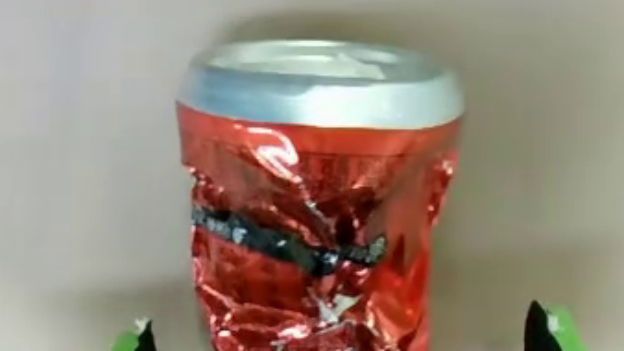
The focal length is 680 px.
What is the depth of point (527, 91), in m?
0.14
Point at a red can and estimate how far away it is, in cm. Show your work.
Pixel: (320, 313)
Endpoints: (198, 299), (429, 299)
Size in pixels = 429 − 198 = 231 px
Physical size ≈ 4.3 cm
Distance = focal length × physical size / size in pixels = 680 × 4.3 / 231 = 12.7 cm
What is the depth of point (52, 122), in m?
0.14
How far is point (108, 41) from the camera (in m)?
0.14
